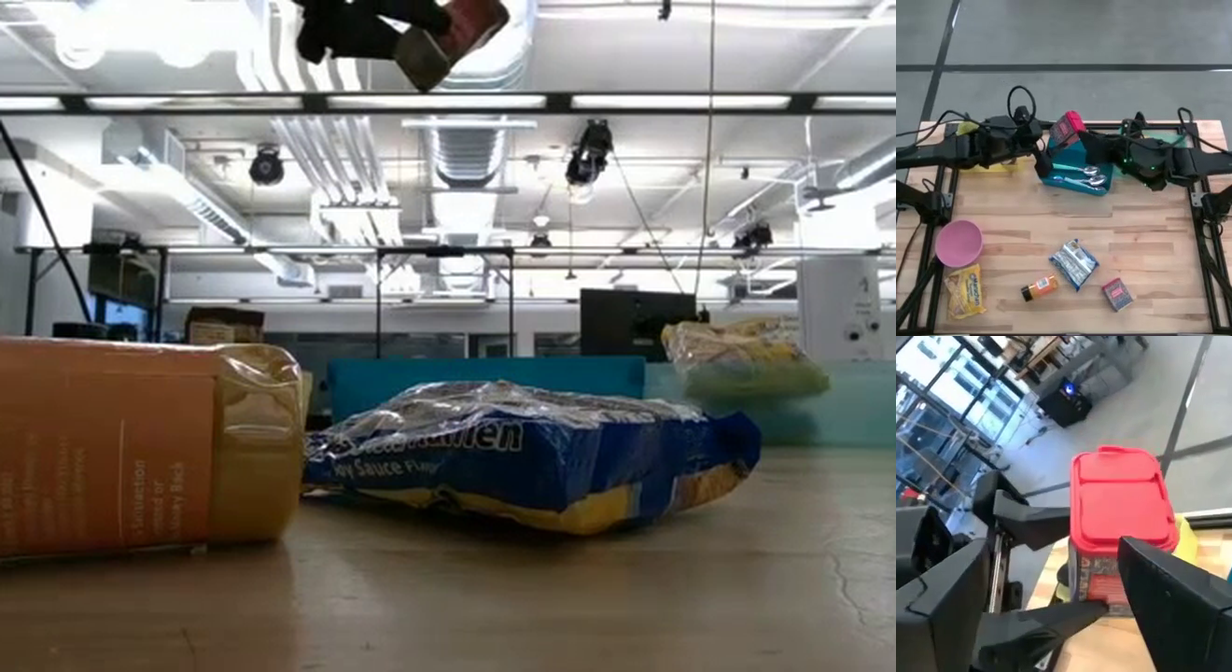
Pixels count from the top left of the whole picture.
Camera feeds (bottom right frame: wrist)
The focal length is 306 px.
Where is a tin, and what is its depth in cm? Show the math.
Location: (1122, 509)
Opposite edges: (1069, 526), (1178, 534)
Size in pixels = √((1178 - 1069)² + (534 - 526)²) = 109 px
Real size ≈ 4.8 cm
Depth = focal length · real size / size in pixels = 306 · 4.8 / 109 = 13.5 cm
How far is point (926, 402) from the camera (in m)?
4.482
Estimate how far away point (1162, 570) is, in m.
0.082
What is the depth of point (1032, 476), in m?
3.827
